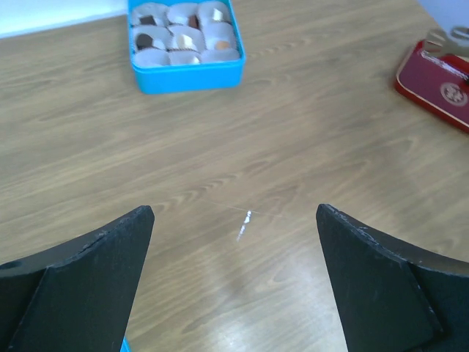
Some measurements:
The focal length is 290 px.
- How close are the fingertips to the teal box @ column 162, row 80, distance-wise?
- Around 38.2 centimetres.
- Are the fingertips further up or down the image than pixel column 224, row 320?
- Up.
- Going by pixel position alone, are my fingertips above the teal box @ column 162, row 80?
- No.
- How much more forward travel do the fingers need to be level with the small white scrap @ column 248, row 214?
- Around 15.0 centimetres.
